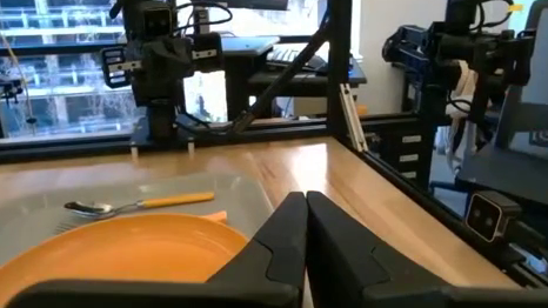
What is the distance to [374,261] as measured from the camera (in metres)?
0.066

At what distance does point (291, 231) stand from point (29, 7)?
3326mm

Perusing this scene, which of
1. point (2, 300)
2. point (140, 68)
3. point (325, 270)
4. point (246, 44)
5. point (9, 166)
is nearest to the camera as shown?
point (325, 270)

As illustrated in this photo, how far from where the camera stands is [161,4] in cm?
57.9

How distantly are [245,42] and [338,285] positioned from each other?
1.284 m

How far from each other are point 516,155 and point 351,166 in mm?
902

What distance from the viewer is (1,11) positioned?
264.6 centimetres

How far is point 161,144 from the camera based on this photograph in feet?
2.326

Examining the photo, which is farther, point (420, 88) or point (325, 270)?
point (420, 88)

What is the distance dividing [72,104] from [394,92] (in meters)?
2.468

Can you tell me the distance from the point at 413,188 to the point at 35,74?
9.976 ft

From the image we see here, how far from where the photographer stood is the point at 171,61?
1.754 feet

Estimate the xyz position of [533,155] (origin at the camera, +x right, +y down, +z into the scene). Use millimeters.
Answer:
(849, 5, 1254)

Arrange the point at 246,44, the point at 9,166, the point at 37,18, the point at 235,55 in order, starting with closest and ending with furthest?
the point at 9,166, the point at 235,55, the point at 246,44, the point at 37,18

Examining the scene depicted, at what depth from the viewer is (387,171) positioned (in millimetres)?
606

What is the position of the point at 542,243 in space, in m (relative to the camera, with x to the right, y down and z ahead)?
(0.266, 0.089, 0.381)

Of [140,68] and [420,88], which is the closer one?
[140,68]

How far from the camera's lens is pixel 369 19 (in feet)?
9.022

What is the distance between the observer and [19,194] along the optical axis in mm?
558

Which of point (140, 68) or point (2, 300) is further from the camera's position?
point (140, 68)

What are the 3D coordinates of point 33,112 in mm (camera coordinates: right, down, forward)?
(-1836, -319, 2839)

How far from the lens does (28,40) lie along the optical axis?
272.6 cm

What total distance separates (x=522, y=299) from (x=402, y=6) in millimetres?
3075
